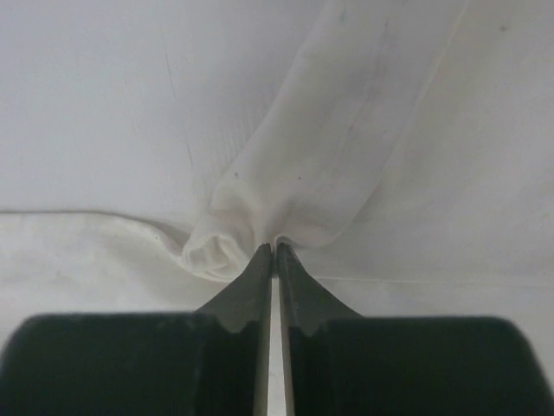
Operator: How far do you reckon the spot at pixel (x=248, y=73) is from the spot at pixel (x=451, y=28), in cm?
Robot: I'd say 7.6 cm.
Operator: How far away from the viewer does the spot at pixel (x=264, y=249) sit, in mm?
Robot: It's 134 mm away.
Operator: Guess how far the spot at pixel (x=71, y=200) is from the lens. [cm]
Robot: 21.2 cm or so.
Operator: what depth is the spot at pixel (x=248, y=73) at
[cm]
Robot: It's roughly 14.0 cm from the lens.
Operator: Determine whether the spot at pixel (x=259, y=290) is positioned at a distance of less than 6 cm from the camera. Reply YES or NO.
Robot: NO
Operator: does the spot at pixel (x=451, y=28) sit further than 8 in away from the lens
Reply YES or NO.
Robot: NO
